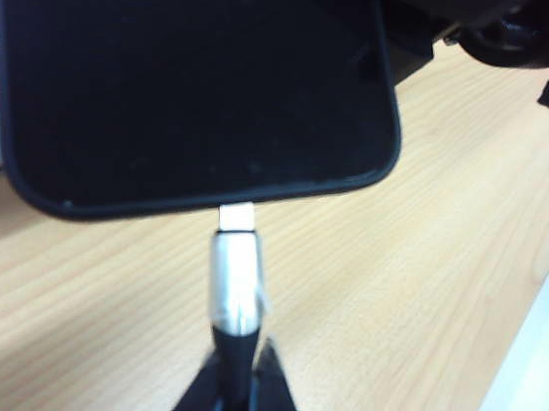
Operator here: in the gripper camera, should I jog up or down to aim at the silvery plug at (238, 277)?
Answer:
up
